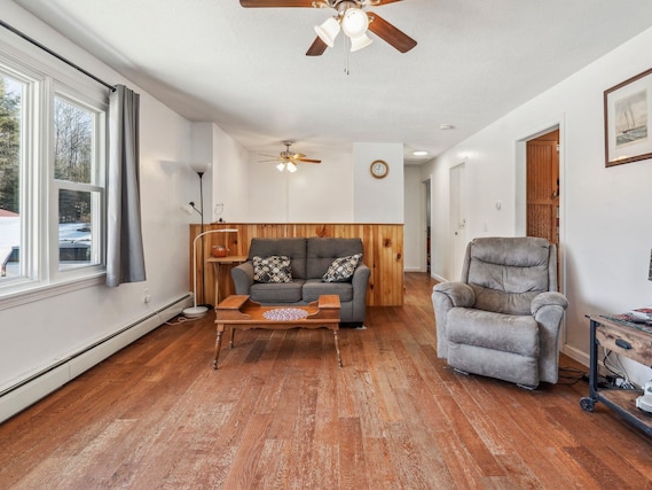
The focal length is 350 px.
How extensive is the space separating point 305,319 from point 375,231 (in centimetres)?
231

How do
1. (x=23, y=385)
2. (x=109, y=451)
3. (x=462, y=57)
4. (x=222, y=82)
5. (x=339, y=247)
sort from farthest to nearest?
(x=339, y=247) → (x=222, y=82) → (x=462, y=57) → (x=23, y=385) → (x=109, y=451)

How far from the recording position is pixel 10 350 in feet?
6.71

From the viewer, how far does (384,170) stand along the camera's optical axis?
547 centimetres

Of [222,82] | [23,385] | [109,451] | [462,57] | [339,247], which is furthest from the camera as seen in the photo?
[339,247]

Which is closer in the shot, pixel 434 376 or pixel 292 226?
pixel 434 376

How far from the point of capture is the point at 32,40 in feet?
7.06

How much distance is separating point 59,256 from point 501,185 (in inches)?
170

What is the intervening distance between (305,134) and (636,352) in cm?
437

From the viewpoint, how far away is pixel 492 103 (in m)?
3.66

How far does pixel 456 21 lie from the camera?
87.4 inches

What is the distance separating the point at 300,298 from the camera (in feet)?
12.2

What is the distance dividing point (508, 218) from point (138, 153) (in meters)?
3.85

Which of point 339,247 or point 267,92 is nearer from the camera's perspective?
point 267,92

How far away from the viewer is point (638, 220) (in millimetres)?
2341

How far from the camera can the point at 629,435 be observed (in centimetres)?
185

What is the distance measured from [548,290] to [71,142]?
3824 millimetres

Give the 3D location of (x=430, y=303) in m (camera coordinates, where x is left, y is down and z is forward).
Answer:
(-1.46, 0.81, 4.92)

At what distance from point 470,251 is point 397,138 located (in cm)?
255

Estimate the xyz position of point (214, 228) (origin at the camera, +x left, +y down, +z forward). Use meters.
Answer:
(1.45, -0.21, 4.59)

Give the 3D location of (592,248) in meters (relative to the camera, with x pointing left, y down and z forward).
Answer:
(-2.06, 0.03, 2.72)

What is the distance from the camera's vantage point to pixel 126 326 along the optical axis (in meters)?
3.17

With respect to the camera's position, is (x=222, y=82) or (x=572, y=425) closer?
(x=572, y=425)
